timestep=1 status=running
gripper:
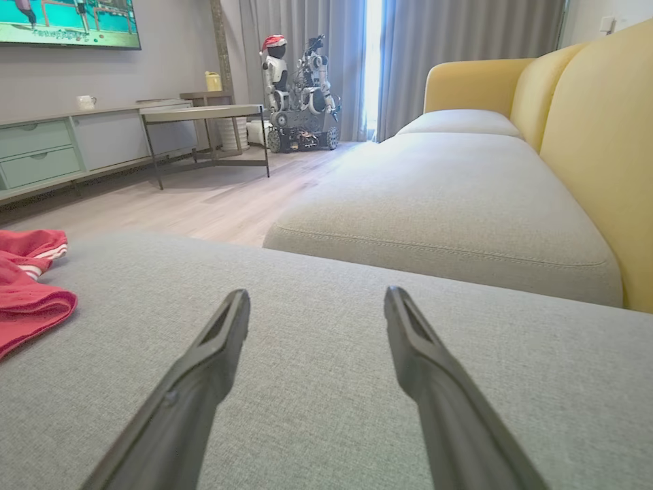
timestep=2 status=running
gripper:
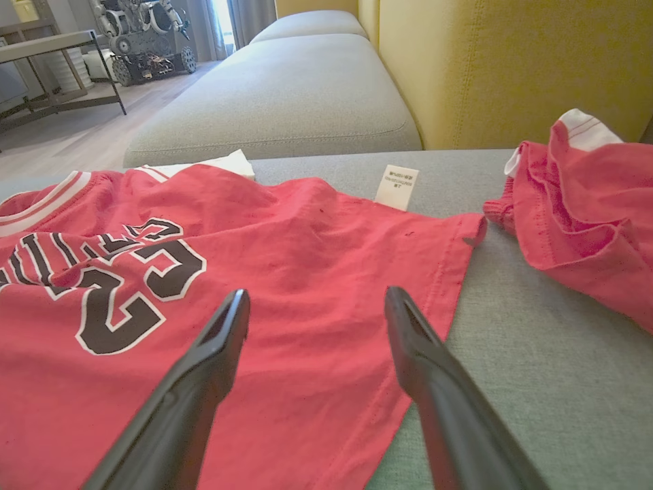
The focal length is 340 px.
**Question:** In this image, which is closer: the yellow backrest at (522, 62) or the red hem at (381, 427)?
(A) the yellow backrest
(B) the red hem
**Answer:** (B) the red hem

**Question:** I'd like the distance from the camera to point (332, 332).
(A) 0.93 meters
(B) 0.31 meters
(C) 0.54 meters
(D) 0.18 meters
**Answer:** (D) 0.18 meters

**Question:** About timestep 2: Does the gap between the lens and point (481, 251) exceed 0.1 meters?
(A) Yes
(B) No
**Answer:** (A) Yes

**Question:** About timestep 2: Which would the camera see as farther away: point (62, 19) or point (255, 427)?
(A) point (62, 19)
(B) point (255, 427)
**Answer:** (A) point (62, 19)

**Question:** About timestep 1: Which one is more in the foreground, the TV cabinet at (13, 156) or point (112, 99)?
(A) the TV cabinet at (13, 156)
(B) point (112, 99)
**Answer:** (A) the TV cabinet at (13, 156)

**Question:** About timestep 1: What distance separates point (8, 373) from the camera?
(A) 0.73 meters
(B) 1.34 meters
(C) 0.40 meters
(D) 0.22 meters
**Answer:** (D) 0.22 meters

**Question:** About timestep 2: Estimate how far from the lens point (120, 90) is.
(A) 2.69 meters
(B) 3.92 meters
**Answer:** (A) 2.69 meters

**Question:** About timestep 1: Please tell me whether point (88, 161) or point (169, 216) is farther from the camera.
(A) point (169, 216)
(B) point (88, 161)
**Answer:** (B) point (88, 161)

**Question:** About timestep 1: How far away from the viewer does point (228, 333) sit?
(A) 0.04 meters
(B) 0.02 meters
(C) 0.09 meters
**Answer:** (C) 0.09 meters

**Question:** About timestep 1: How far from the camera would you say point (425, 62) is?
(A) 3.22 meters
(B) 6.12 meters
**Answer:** (A) 3.22 meters

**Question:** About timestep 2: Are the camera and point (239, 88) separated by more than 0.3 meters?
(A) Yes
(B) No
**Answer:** (A) Yes

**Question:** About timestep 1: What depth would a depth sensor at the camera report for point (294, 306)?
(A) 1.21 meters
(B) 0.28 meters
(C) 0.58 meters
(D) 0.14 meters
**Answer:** (B) 0.28 meters

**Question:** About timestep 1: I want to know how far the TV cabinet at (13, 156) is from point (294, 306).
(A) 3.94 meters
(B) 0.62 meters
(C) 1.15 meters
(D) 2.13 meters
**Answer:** (D) 2.13 meters

